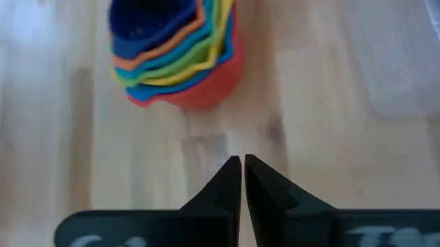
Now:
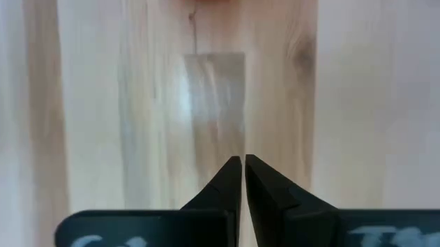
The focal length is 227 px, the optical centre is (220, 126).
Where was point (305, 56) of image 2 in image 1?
[274, 131]
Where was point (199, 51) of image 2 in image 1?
[190, 136]
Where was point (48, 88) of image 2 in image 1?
[80, 171]
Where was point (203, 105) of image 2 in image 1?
[195, 177]
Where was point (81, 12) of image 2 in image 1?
[107, 113]
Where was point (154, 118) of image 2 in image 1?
[157, 192]
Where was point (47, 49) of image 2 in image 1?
[82, 141]
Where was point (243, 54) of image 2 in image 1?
[224, 133]
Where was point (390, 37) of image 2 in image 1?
[344, 109]
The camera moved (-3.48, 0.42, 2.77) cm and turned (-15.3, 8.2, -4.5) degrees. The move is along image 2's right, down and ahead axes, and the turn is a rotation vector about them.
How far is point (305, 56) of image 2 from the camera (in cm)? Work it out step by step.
In image 1: (274, 131)
Lens distortion: small
With the camera's turn undone = (274, 131) rotated by (15.3, -8.2, 4.5) degrees = (243, 73)
Shift in x = 243 - 305 = -62 px
Pixels from centre = 243 - 220 = 23 px
Depth = (focal length * move right - pixels from centre * move ahead) / shift = (227 * (-3.48) - 23 * 2.77) / (-62) = (-789.96 - 63.71) / (-62) = -853.67 / (-62) = 13.8 cm
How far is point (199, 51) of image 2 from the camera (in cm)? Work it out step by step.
In image 1: (190, 136)
Lens distortion: small
With the camera's turn undone = (190, 136) rotated by (15.3, -8.2, 4.5) degrees = (156, 70)
Shift in x = 156 - 199 = -43 px
Pixels from centre = 156 - 220 = -64 px
Depth = (focal length * move right - pixels from centre * move ahead) / shift = (227 * (-3.48) - (-64) * 2.77) / (-43) = (-789.96 - (-177.28)) / (-43) = -612.68 / (-43) = 14.2 cm
